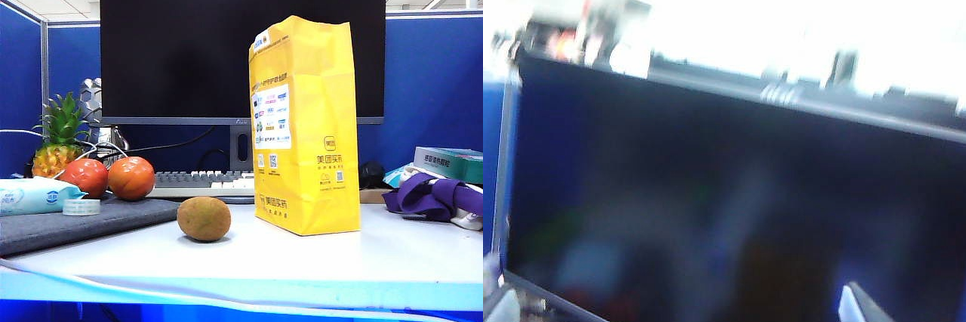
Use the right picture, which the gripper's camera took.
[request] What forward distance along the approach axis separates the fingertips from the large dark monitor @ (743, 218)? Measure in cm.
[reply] 31.3 cm in the pointing direction.
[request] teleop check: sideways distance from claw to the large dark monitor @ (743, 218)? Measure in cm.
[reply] 3.0 cm to the right to line up with the large dark monitor @ (743, 218).
